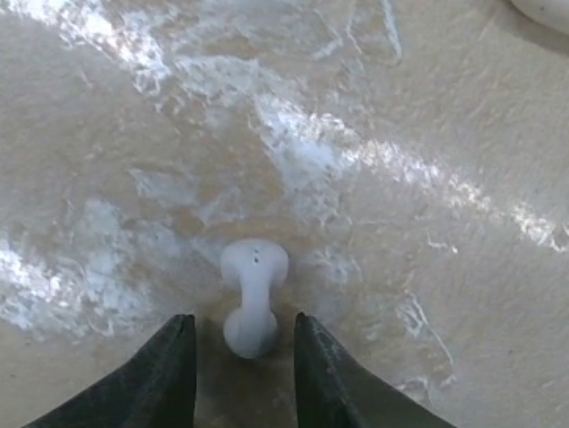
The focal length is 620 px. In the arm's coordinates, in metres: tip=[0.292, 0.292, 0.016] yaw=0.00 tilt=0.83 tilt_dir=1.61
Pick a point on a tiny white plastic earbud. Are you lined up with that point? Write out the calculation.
Tiny white plastic earbud: pixel (253, 265)
Where the gripper would land, going straight down: (244, 327)
Offset right in the image ~ 0.002 m
Offset up in the image ~ 0.015 m
Image right, in the arm's axes = (cos(yaw), sin(yaw)) = (cos(0.00), sin(0.00)) = (1.000, 0.000)
Image up, in the arm's axes = (-sin(yaw), cos(yaw)) = (0.000, 1.000)
Move = offset right * image right + offset up * image up = 0.002 * (1.000, 0.000) + 0.015 * (0.000, 1.000) = (0.002, 0.015) m
Goal = tip + move = (0.292, 0.292) + (0.002, 0.015) = (0.294, 0.307) m
Length of the move = sqrt(0.002**2 + 0.015**2) = 0.015 m
Lined up (within 0.02 m)? 0.015 < 0.02, so yes
